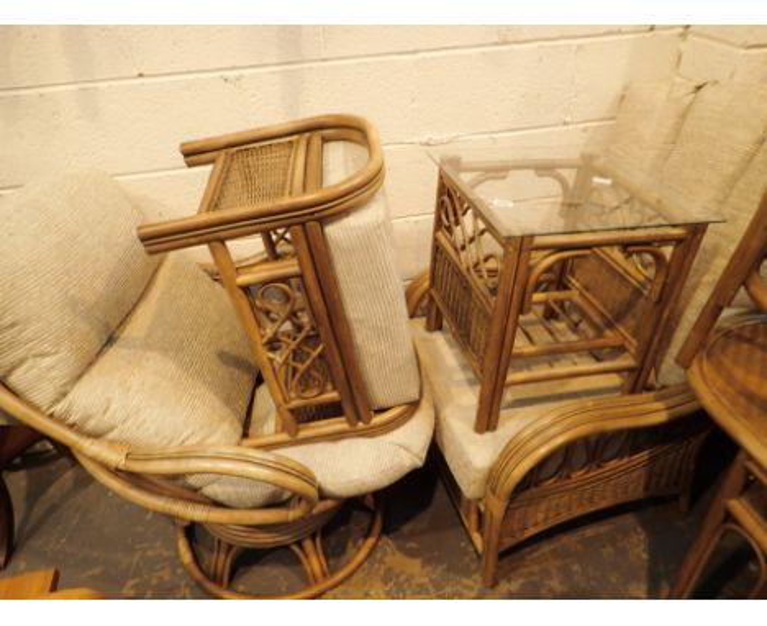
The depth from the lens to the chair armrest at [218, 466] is 0.853 meters.
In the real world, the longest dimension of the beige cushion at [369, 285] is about 0.438 meters.
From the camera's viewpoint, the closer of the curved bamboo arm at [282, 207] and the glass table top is the curved bamboo arm.
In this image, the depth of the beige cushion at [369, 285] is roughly 0.844 meters.
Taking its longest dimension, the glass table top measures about 0.580 meters.
